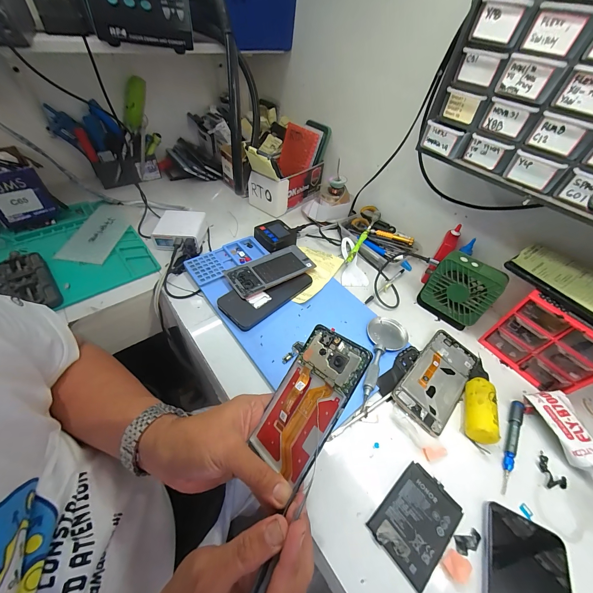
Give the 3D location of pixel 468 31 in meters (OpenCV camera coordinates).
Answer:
(0.193, -0.296, 0.294)

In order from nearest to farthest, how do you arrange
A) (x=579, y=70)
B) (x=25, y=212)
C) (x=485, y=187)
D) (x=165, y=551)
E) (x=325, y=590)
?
(x=579, y=70) → (x=165, y=551) → (x=485, y=187) → (x=25, y=212) → (x=325, y=590)

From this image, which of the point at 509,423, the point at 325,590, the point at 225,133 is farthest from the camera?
the point at 325,590

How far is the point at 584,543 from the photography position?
0.286 meters

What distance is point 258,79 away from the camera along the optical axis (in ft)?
2.232

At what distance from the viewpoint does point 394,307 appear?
0.485 m

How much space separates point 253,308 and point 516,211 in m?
0.444

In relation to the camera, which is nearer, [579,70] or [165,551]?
[579,70]

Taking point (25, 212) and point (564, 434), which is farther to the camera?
point (25, 212)

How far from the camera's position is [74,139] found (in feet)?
2.050

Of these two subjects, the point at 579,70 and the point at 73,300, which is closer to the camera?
the point at 579,70

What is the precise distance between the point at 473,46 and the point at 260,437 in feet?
1.626

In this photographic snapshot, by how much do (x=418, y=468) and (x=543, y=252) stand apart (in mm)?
364

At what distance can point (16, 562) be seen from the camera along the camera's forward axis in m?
0.194

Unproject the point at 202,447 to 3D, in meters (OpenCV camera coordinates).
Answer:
(-0.080, 0.128, 0.224)

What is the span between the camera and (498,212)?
43.3cm

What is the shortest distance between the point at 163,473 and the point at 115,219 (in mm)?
516

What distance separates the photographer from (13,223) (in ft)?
1.724

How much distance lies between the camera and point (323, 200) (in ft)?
2.026

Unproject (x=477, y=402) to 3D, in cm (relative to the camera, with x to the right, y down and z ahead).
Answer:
(24.0, 14.1, 34.9)

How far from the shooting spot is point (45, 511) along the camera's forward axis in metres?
0.234

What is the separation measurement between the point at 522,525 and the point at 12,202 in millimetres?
928

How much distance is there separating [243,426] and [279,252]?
0.336m
